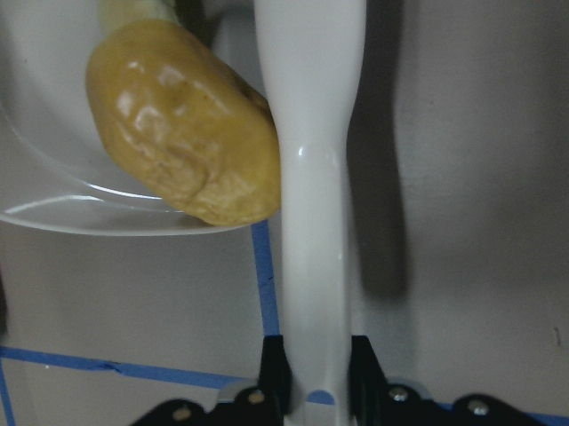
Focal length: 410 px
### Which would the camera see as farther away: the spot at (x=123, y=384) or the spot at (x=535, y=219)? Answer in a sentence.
The spot at (x=123, y=384) is more distant.

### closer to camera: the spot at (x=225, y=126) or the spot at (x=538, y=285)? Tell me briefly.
Closer: the spot at (x=225, y=126)

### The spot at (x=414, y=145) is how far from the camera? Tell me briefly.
Roughly 7.3 inches from the viewpoint.

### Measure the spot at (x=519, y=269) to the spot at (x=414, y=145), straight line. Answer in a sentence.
The distance is about 2.8 inches.

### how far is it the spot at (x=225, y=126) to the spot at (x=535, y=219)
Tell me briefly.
Looks like 5.3 inches.

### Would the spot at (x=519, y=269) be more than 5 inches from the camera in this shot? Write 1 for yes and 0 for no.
1

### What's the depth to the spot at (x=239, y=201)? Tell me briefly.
Approximately 6.2 inches.

